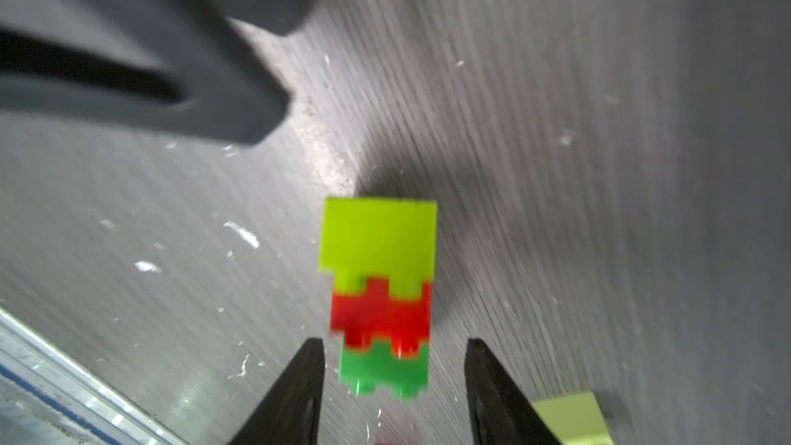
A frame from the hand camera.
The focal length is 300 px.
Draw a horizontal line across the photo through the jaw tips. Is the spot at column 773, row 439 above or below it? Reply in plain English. The spot at column 773, row 439 appears below the jaw tips in the photo.
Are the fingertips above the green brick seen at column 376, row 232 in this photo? No.
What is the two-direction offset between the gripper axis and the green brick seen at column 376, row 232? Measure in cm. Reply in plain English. To line the gripper up with the green brick seen at column 376, row 232 in its own frame, it should move 0.8 centimetres left and 3.7 centimetres up.
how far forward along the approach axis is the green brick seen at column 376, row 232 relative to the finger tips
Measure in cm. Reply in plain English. Counting only the direction the gripper points, the green brick seen at column 376, row 232 is ahead of the jaw tips by 0.7 centimetres.
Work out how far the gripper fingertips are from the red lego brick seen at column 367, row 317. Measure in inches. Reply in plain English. The gap between the jaw tips and the red lego brick seen at column 367, row 317 is about 0.7 inches.
